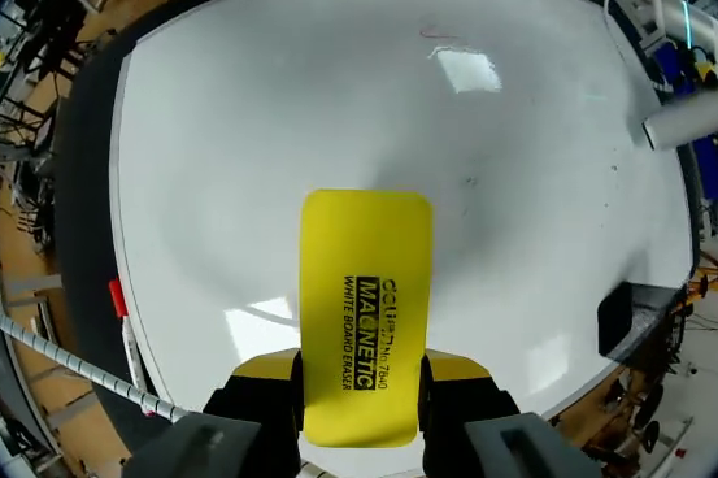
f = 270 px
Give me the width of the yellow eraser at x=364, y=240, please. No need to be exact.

~4 centimeters

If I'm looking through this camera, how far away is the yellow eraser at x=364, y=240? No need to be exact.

~9 centimeters

